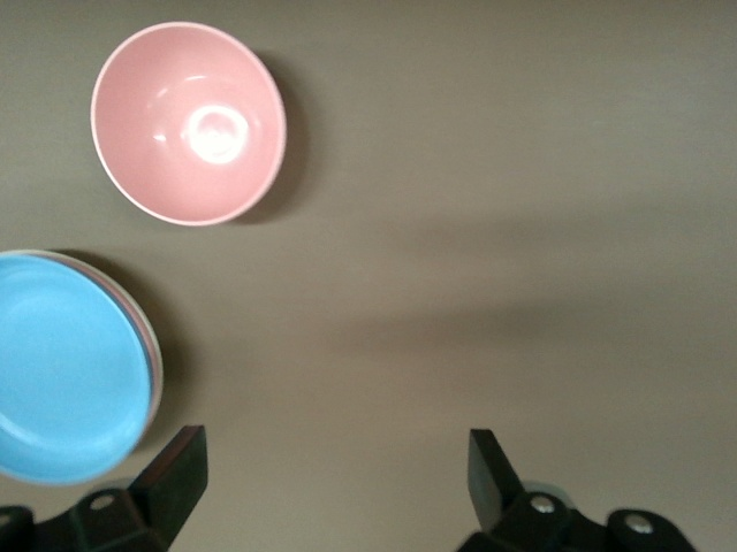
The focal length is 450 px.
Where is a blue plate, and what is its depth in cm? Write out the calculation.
Position in the image: (75, 374)
Endpoints: (76, 271), (76, 482)
Apparent size = 482 - 271 = 211 px
Real size ≈ 18.3 cm
Depth = focal length × real size / apparent size = 450 × 18.3 / 211 = 39.0 cm
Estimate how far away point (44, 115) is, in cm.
36.3
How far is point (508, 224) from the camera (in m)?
0.373
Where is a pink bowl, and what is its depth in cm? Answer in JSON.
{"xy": [188, 117], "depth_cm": 35.0}
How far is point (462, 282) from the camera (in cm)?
38.4
